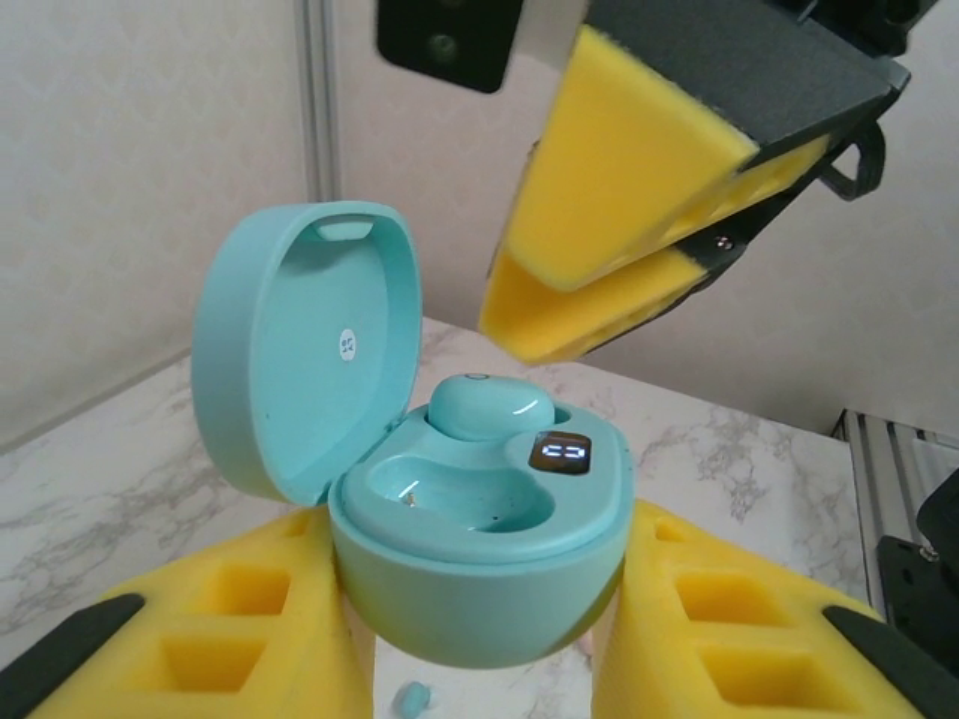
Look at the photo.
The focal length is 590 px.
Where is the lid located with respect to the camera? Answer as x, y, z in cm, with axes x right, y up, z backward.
[-2.6, 0.7, -9.1]
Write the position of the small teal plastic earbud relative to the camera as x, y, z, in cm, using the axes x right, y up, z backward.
[0.0, -0.8, -9.5]
